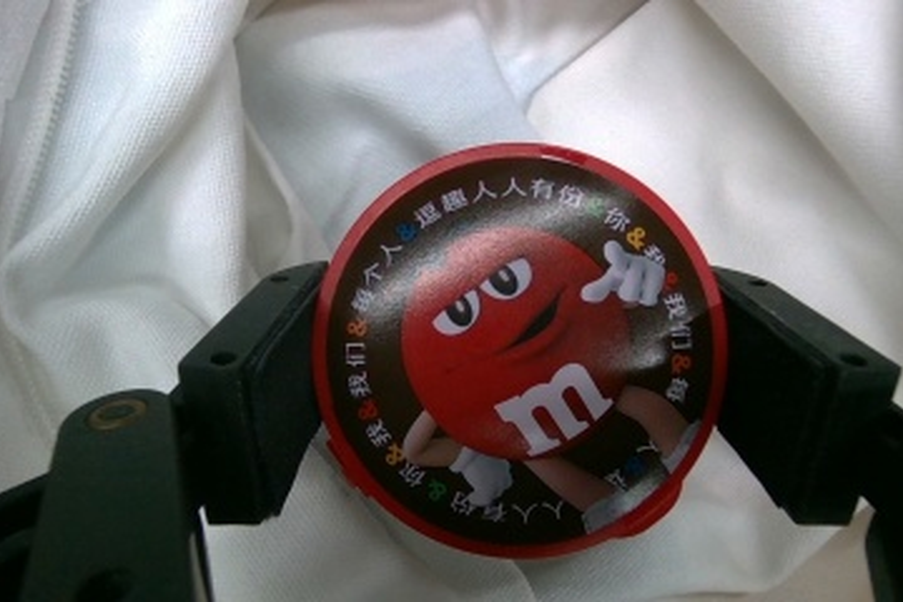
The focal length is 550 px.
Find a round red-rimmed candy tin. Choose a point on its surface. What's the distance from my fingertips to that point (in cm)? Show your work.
Where the fingertips would meet: pixel (525, 311), depth: about 11.2 cm
Round red-rimmed candy tin: pixel (522, 339), depth: about 8.7 cm
Forward = object depth - fingertip depth = 8.7 - 11.2 = -2.5 cm
Right of the fingertips: about -0.3 cm
Down from the fingertips: about 0.4 cm
Straight-line distance = sqrt(forward^2 + right^2 + down^2) = sqrt((-2.5)^2 + (-0.3)^2 + 0.4^2) = 2.5 cm
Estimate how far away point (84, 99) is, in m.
0.105
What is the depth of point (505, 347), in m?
0.086
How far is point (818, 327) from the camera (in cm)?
8.1
